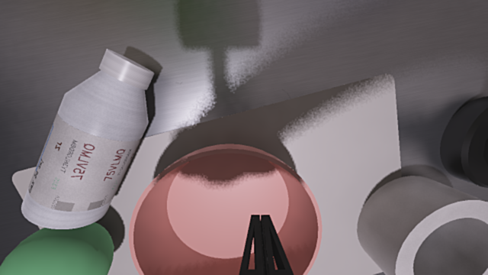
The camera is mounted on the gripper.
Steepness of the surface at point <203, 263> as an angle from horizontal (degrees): 73
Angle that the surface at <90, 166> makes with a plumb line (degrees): 60
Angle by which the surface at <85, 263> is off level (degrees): 66
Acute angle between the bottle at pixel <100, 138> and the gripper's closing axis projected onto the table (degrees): 62
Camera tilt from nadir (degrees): 12
